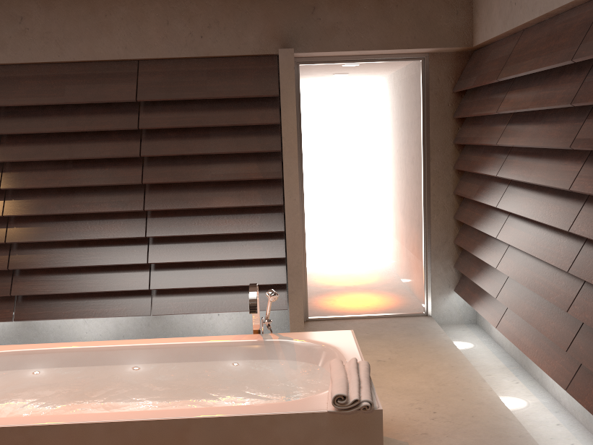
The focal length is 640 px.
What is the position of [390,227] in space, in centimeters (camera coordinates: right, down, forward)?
(72, 4, 491)

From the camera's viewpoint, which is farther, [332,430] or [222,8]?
[222,8]

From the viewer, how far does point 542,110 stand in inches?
134

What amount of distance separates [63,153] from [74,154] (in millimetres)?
83

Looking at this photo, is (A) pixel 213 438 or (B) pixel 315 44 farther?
(B) pixel 315 44

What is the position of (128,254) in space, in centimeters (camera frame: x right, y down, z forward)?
(-120, 23, 456)

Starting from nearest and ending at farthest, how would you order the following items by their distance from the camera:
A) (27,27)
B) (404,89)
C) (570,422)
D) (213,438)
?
(213,438)
(570,422)
(27,27)
(404,89)

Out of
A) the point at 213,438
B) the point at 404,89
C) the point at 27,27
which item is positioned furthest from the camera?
the point at 404,89

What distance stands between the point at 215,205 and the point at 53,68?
148 centimetres

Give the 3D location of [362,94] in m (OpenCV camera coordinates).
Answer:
(0.49, -0.95, 4.77)

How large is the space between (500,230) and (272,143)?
1.63m

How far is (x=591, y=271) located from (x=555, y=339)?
20.4 inches

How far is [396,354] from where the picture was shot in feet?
13.7

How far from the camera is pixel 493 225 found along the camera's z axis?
4043mm

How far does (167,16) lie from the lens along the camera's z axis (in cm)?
439

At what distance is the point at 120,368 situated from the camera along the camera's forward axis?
9.57 ft

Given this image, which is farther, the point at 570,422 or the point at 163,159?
the point at 163,159

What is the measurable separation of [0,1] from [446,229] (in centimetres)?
356

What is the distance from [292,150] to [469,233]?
1.45m

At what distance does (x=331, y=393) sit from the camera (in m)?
2.23

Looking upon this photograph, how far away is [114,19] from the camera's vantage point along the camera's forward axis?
438 centimetres

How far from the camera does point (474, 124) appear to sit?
176 inches

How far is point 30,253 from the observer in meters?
4.56
